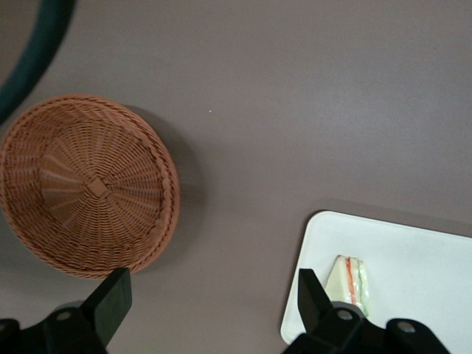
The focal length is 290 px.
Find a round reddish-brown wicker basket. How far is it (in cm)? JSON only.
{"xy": [89, 182], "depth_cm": 47.0}
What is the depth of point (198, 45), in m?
0.430
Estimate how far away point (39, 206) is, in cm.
48.2
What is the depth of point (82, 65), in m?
0.448
